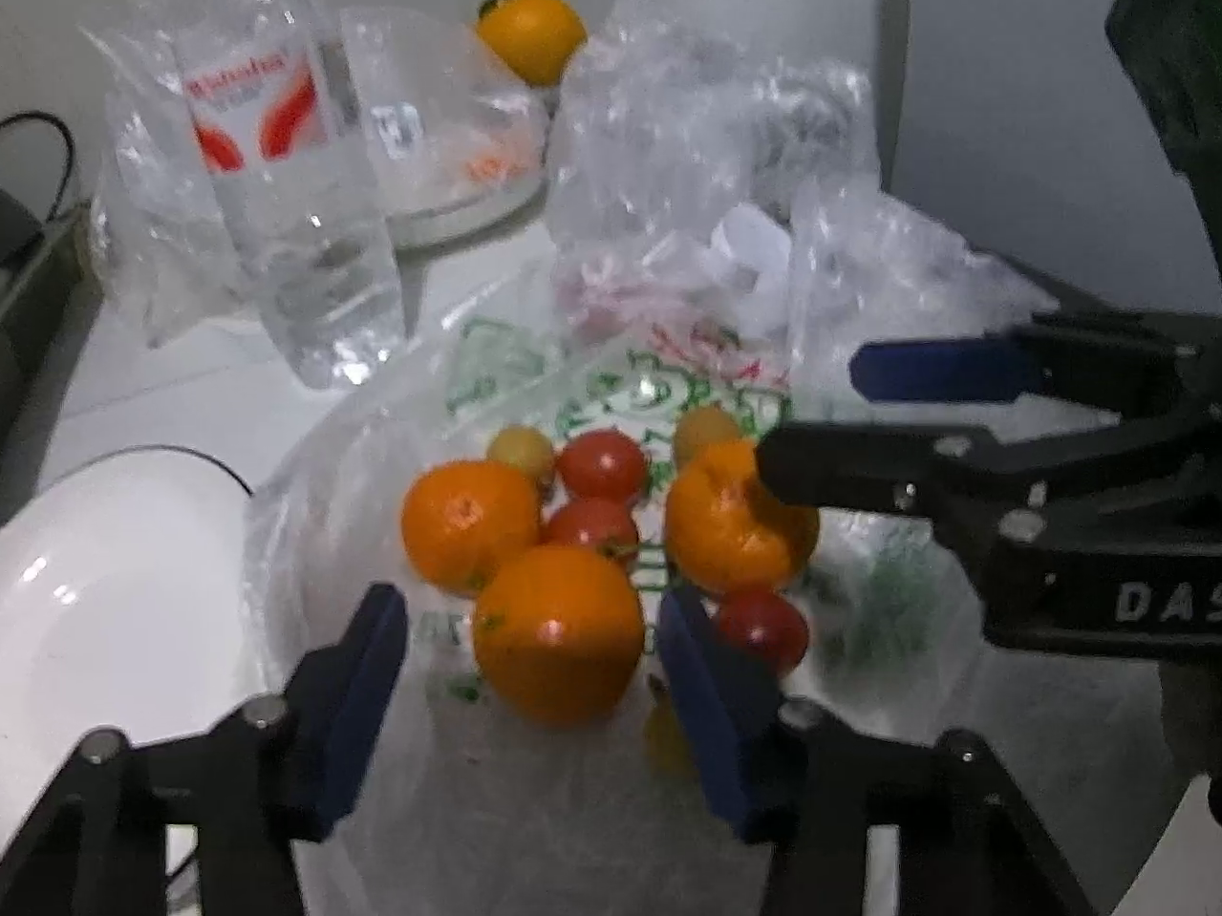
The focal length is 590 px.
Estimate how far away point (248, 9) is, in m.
0.143
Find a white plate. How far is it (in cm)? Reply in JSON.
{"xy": [99, 610], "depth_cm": 17.3}
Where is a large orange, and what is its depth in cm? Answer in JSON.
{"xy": [561, 614], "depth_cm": 12.6}
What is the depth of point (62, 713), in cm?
14.2
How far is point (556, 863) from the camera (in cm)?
11.7
